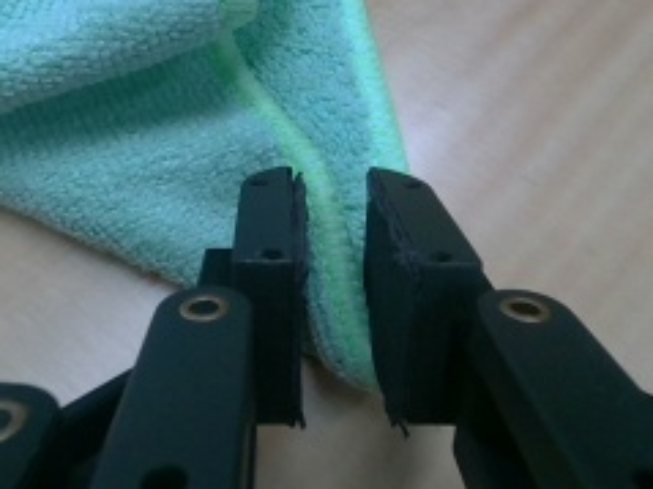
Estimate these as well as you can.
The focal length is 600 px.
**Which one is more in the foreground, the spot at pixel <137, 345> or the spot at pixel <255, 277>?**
spot at pixel <255, 277>

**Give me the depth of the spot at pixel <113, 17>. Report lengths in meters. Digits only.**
0.099

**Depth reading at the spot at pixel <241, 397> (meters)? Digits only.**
0.061

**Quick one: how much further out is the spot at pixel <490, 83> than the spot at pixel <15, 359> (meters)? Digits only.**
0.056

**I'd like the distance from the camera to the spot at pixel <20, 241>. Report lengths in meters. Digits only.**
0.129

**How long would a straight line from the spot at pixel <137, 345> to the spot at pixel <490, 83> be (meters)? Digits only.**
0.125

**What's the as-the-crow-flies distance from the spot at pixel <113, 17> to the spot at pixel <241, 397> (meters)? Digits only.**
0.073

